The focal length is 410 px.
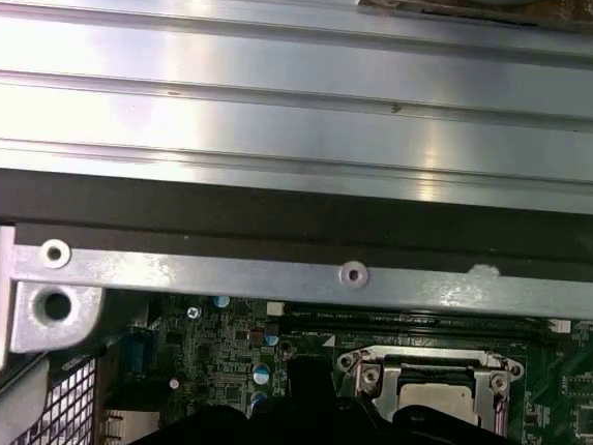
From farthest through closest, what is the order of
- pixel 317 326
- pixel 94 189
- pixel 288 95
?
pixel 288 95
pixel 317 326
pixel 94 189

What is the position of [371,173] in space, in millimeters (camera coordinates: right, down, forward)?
(45, -30, 251)

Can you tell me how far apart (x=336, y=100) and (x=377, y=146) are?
0.121 ft

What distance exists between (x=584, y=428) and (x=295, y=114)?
23.9cm

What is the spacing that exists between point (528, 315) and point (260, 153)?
189 mm

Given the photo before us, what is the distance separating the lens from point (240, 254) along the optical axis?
69 mm

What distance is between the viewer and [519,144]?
0.26 meters

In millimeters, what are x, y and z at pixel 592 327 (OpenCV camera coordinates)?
(164, 58, 233)

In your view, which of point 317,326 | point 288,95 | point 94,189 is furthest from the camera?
point 288,95

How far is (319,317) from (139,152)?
5.47 inches

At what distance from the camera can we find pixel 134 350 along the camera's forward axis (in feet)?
0.66

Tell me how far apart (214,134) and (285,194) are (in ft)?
0.60

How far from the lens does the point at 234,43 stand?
0.797 feet

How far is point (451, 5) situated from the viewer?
0.803 ft

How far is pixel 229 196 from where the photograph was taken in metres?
0.07

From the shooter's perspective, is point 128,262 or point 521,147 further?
point 521,147

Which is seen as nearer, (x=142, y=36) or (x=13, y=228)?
(x=13, y=228)

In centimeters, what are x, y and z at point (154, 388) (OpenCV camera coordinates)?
(-7.1, 8.3, 20.3)

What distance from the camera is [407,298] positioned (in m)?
0.07

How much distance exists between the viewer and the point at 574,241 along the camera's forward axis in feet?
0.24

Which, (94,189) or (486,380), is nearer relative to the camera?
(94,189)

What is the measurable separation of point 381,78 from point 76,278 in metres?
0.23

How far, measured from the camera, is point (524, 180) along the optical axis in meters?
0.26
